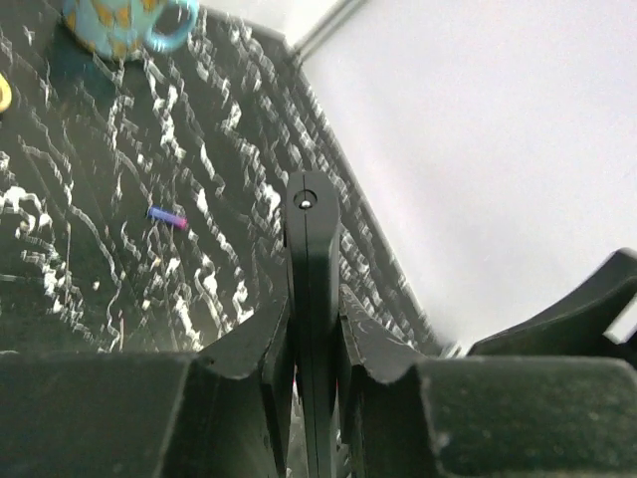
1. Distance from camera: which is greater, the spot at (340, 25) or the spot at (500, 115)?
spot at (340, 25)
2. depth from camera for the spot at (214, 212)
Give it in millimeters. No need to be exact.
492
3. Measure the spot at (214, 212) to the spot at (340, 25), straight line. Give it in millimeters. No need to be exact.
560
